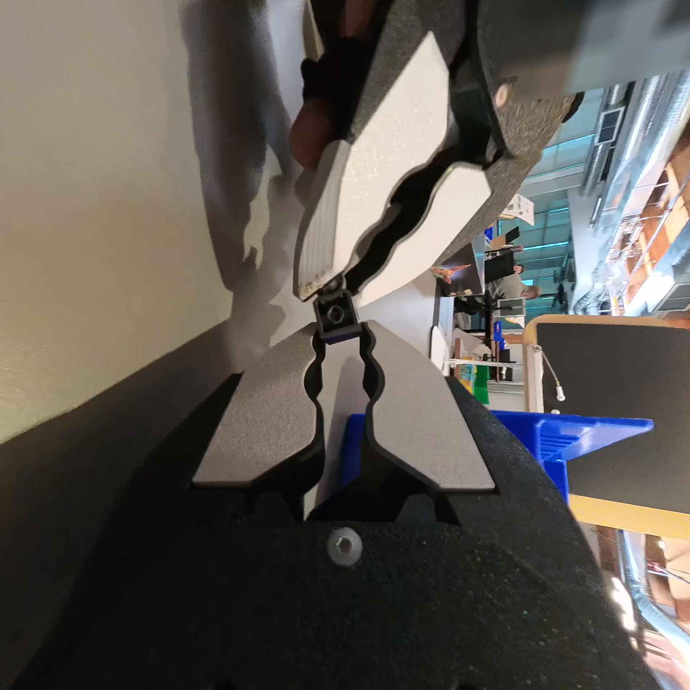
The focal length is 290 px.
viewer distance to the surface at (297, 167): 185 mm
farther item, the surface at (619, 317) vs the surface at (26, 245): the surface at (619, 317)
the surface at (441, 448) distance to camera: 72 mm
